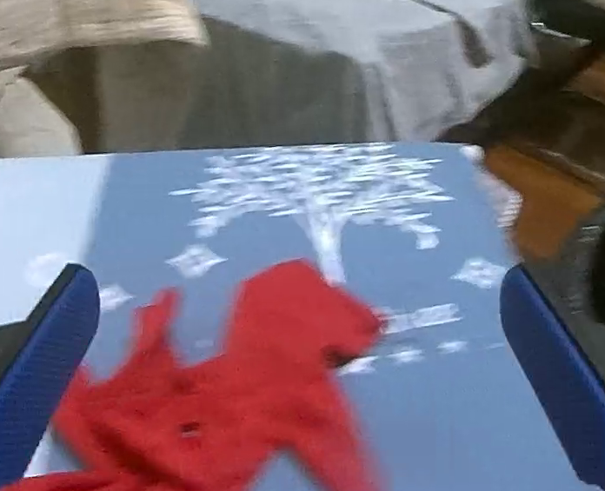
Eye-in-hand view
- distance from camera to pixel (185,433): 23cm
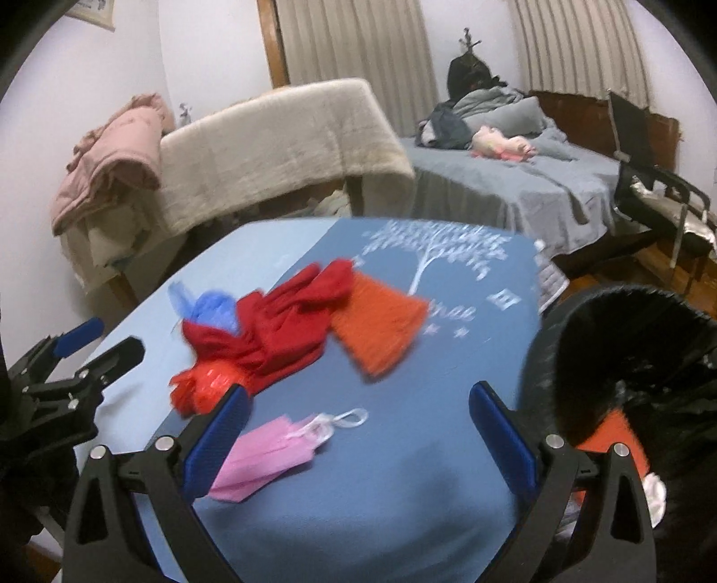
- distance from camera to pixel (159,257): 139cm
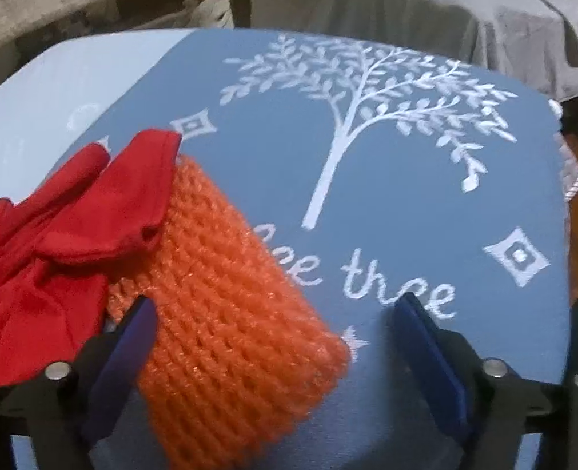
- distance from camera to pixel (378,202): 16cm
